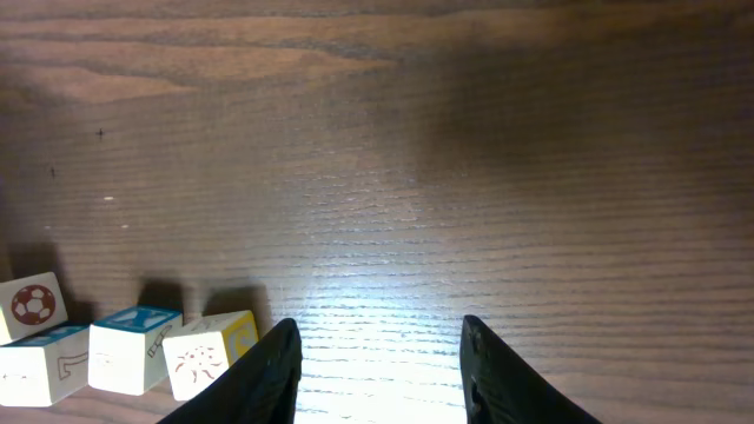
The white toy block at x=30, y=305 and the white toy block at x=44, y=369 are 3.6 centimeters apart.
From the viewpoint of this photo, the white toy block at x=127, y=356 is 17.7 centimeters away.
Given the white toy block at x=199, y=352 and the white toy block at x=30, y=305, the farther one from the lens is the white toy block at x=30, y=305.
